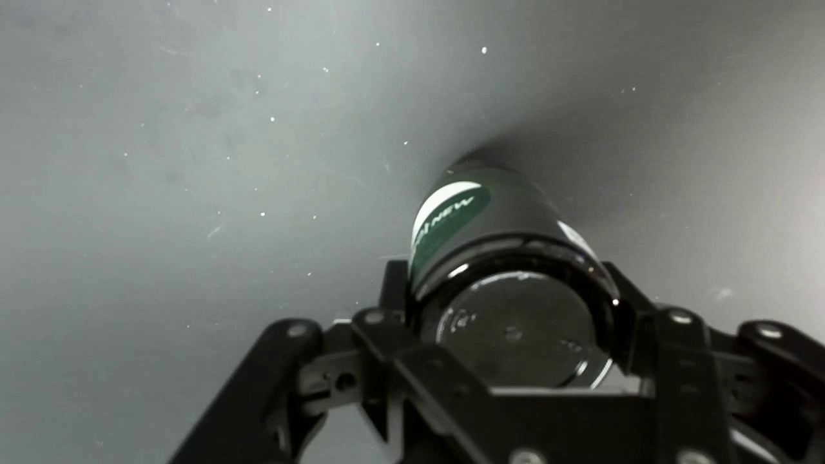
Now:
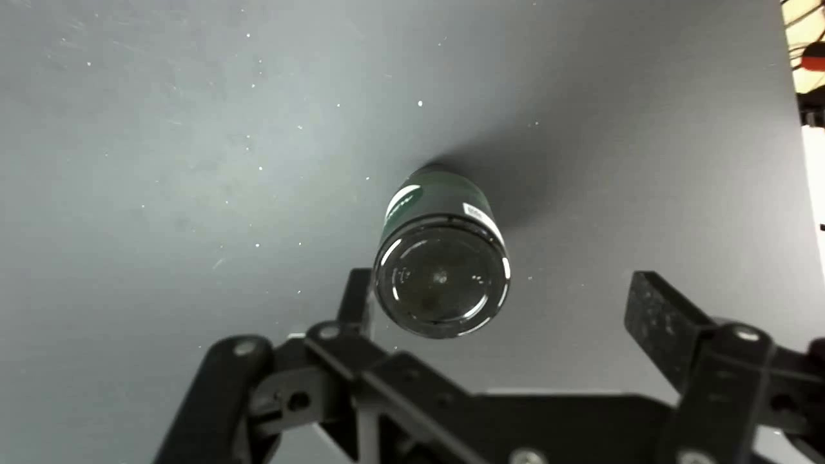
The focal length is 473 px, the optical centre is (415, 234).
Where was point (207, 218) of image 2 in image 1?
[204, 175]
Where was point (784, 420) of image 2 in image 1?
on the gripper
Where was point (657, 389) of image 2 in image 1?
hidden
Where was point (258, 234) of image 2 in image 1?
[264, 201]
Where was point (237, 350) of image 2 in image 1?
on the gripper
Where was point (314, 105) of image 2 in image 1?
[346, 42]
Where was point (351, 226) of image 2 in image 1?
[379, 201]
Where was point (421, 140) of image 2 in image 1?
[479, 100]
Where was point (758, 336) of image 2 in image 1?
on the gripper
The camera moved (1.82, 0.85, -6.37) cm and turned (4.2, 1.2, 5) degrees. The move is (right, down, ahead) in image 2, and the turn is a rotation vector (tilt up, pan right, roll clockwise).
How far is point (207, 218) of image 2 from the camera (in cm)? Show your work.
Same point in image 1: (204, 175)
Lens distortion: small
Corrected for the turn = (204, 175) rotated by (-4.2, -1.2, -5) degrees = (190, 229)
Disparity in x = 190 - 207 = -17 px
Pixels from centre = 190 - 415 = -225 px
Depth = (focal length * move right - pixels from centre * move ahead) / disparity = (473 * 1.82 - (-225) * (-6.37)) / (-17) = (860.86 - 1433.25) / (-17) = -572.39 / (-17) = 33.7 cm
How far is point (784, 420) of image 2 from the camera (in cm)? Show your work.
Same point in image 1: it moves with the camera, so can't triangulate
Estimated depth: about 11.4 cm
